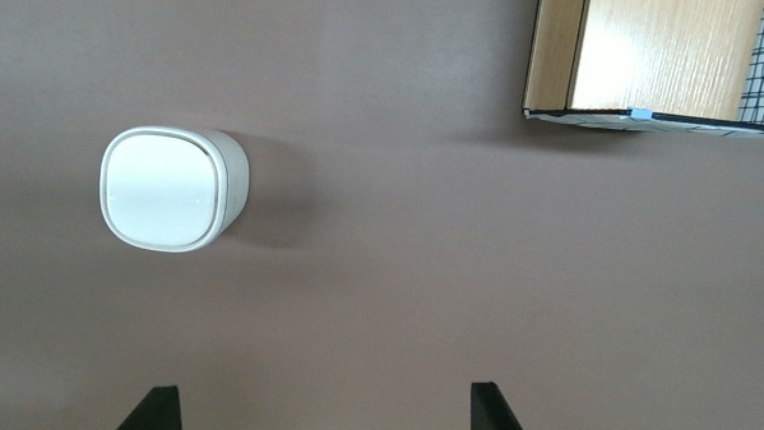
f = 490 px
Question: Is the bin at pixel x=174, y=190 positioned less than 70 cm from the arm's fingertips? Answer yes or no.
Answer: yes

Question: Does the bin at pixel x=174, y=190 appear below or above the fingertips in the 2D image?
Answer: above

